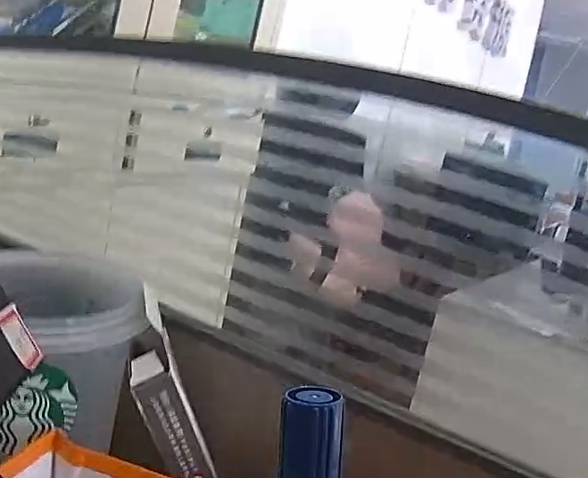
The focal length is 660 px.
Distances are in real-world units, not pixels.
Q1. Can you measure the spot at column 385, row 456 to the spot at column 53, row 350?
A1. Roughly 22.6 centimetres.

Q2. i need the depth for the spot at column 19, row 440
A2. Approximately 37.4 centimetres.

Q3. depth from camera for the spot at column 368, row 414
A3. Estimated at 43.2 centimetres.

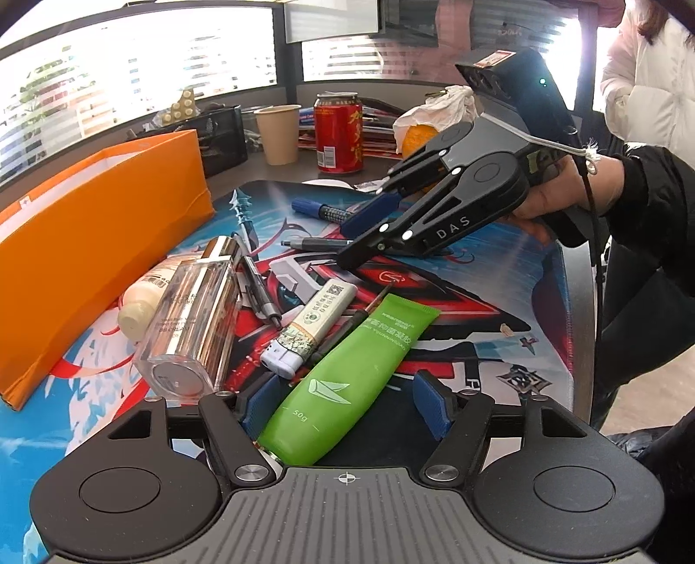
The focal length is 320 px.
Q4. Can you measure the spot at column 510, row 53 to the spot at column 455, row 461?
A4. Roughly 18.9 centimetres.

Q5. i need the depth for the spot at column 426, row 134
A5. Approximately 30.3 centimetres.

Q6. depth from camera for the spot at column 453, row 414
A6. Estimated at 9.3 centimetres.

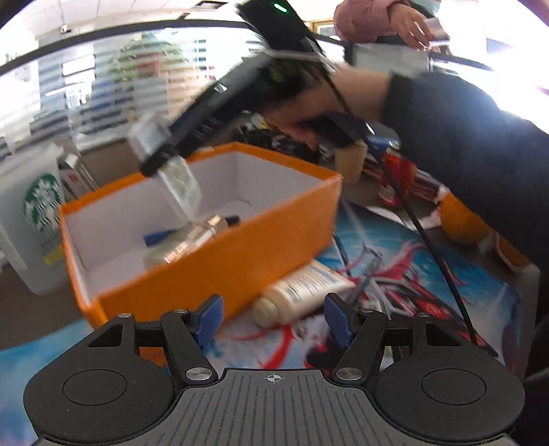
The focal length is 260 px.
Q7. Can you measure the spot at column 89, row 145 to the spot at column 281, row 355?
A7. Roughly 44.5 centimetres.

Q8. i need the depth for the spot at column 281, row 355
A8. Approximately 21.5 centimetres.

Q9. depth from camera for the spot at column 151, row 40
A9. Estimated at 31.1 centimetres.

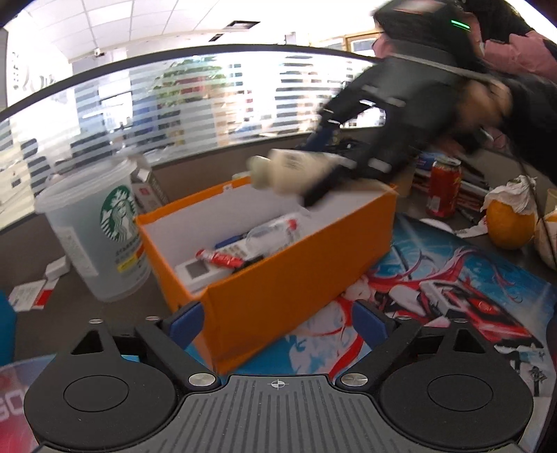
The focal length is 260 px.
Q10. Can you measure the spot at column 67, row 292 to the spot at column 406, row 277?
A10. Roughly 54.4 centimetres.

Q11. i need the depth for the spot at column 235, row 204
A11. Approximately 38.2 centimetres.

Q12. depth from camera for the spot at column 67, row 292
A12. Estimated at 33.5 centimetres.

